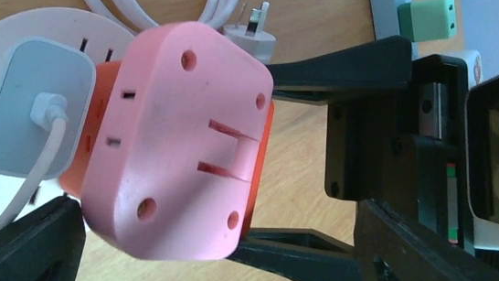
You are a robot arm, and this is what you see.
Q: To land on the green adapter, should the pink socket block at column 166, row 187 move up or down on screen?
A: up
Q: Is the end effector's horizontal position to the right of the green adapter? Answer yes or no.
A: no
Q: is the pink socket block at column 166, row 187 sitting to the right of the fingers? Answer yes or no.
A: no
Q: Look at the green adapter. Is the pink socket block at column 166, row 187 closer to the camera than that, or farther?
A: closer
